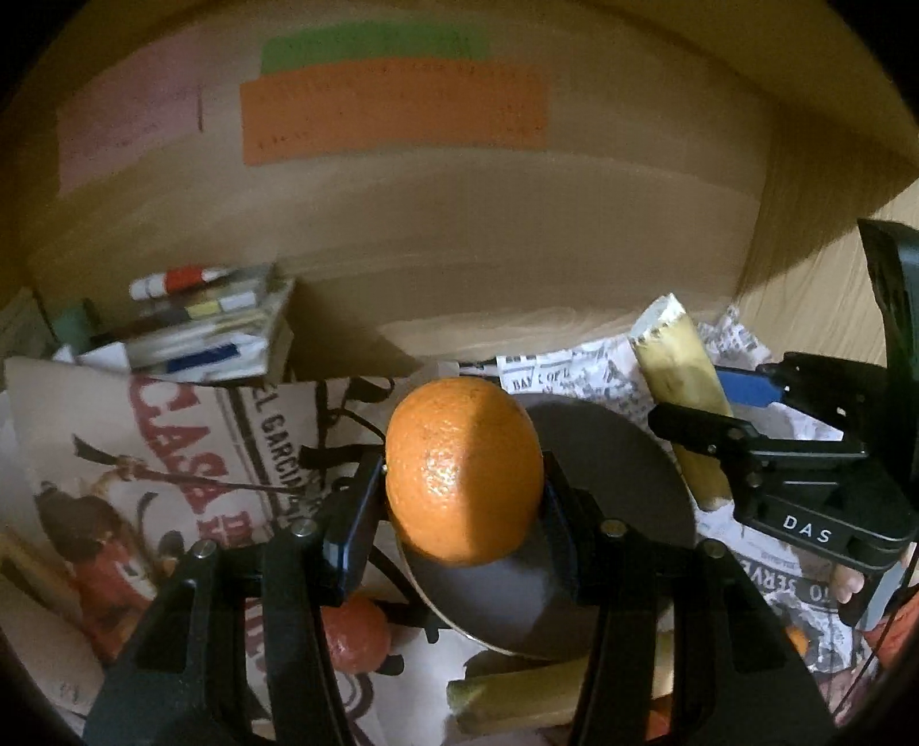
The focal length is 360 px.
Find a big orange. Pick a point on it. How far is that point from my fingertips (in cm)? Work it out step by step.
Where the fingertips would meet: at (459, 462), depth ≈ 13.1 cm
Big orange: at (464, 459), depth ≈ 9.0 cm
Ahead = object depth − fingertip depth = 9.0 − 13.1 = -4.1 cm
Right of the fingertips ≈ 0.1 cm
Down from the fingertips ≈ -1.2 cm
Distance = √(ahead² + right² + down²) = √((-4.1)² + 0.1² + (-1.2)²) = 4.3 cm
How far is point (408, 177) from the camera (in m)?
0.20
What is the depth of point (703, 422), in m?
0.12
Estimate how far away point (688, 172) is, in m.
0.24
